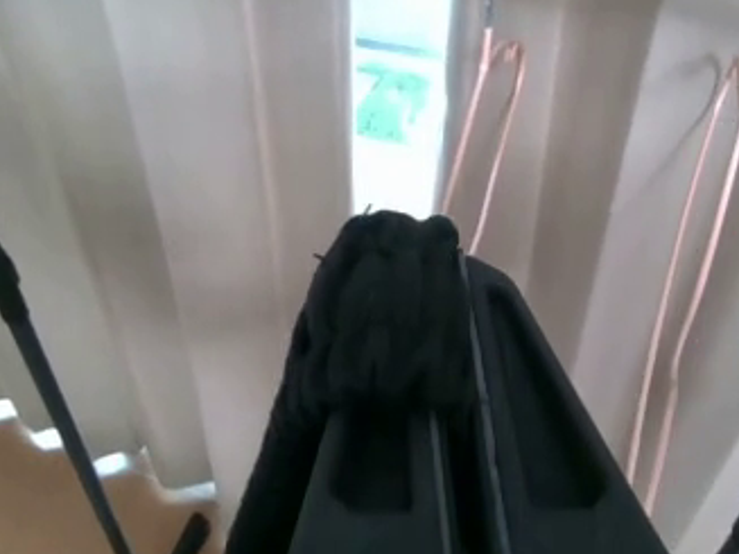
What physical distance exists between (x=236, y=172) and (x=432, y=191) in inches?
9.25

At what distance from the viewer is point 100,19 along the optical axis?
2.448 feet

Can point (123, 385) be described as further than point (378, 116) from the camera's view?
Yes

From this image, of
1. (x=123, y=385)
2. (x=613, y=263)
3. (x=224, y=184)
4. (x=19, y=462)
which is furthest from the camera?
(x=19, y=462)

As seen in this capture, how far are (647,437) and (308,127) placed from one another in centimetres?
57.0

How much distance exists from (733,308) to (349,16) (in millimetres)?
459

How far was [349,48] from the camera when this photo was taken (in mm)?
664

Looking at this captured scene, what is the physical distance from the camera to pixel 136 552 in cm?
138.4

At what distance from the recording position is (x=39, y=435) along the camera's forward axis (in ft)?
5.18

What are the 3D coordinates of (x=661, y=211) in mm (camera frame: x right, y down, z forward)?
(263, -58, 660)

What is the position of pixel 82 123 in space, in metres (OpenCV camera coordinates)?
(-0.328, -0.175, 0.860)

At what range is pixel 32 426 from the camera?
157.0 centimetres

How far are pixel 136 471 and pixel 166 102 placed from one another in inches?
38.91

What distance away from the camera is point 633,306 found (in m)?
0.75

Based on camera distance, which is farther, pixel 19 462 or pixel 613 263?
pixel 19 462

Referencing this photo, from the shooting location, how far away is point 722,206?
0.64 m

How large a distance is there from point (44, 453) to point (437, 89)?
1.29 metres

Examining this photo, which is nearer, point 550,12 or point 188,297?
point 550,12

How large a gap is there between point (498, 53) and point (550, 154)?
115 mm

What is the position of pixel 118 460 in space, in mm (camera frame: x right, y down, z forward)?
(-514, 378, 1510)

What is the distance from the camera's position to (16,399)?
1.51m

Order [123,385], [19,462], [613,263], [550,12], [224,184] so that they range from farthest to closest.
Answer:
[19,462], [123,385], [224,184], [613,263], [550,12]

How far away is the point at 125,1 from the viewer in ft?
2.27
